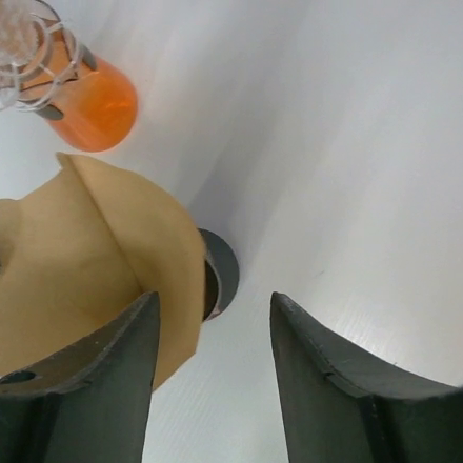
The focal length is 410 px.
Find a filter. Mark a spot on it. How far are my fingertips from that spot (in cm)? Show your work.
Where the fingertips would meet: pixel (214, 302), depth: about 14.9 cm
Filter: pixel (75, 275), depth: about 19.2 cm
Forward = object depth - fingertip depth = 19.2 - 14.9 = 4.3 cm
Right of the fingertips: about -6.5 cm
Down from the fingertips: about -0.8 cm
Straight-line distance = sqrt(forward^2 + right^2 + down^2) = sqrt(4.3^2 + (-6.5)^2 + (-0.8)^2) = 7.8 cm
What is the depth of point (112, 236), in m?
0.19
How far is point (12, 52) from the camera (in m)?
0.24
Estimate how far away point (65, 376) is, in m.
0.08
